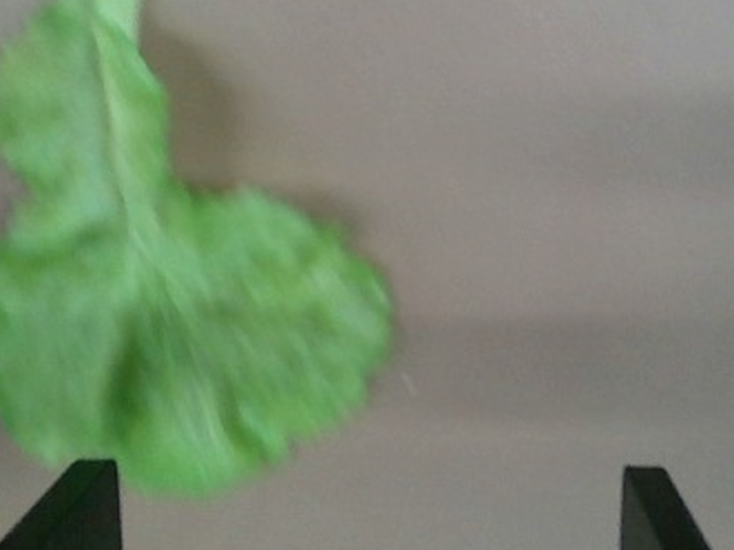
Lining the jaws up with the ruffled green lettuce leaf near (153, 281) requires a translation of 7.3 centimeters left and 1.6 centimeters up.
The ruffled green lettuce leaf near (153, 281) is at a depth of 25.8 centimeters.
